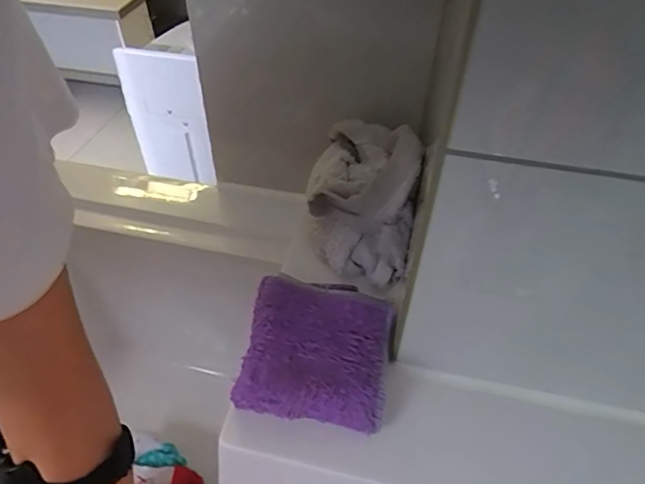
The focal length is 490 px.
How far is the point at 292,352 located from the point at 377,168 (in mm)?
152

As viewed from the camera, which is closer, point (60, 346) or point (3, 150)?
point (3, 150)

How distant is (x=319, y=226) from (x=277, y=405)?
15.1 centimetres

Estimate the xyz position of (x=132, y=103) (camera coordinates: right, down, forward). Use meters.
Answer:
(-0.346, -0.252, 0.886)

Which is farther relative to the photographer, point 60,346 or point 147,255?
point 147,255

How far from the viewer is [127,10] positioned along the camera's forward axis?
2.046 metres

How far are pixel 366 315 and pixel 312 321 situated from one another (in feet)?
0.132

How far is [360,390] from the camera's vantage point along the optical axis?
301mm

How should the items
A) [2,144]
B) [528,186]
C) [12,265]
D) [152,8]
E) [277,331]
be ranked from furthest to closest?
1. [152,8]
2. [528,186]
3. [277,331]
4. [12,265]
5. [2,144]

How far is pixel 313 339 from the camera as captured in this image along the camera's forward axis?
331 millimetres

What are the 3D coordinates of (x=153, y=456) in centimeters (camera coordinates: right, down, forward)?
(-17.2, 22.0, 49.9)

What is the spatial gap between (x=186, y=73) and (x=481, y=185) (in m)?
0.552

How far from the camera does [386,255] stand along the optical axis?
1.237 feet

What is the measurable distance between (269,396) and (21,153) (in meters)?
0.190

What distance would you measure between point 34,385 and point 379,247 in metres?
0.243

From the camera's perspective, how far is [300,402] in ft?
0.986

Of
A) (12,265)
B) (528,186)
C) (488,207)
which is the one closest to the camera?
(12,265)

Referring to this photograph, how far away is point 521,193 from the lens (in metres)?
0.433

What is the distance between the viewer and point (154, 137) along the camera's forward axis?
3.013 feet

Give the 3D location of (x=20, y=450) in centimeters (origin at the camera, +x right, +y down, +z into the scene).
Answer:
(-18.6, 12.8, 30.0)

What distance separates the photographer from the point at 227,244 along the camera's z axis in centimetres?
50.2

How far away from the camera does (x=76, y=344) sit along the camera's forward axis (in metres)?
0.295

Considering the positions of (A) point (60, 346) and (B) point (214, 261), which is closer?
(A) point (60, 346)
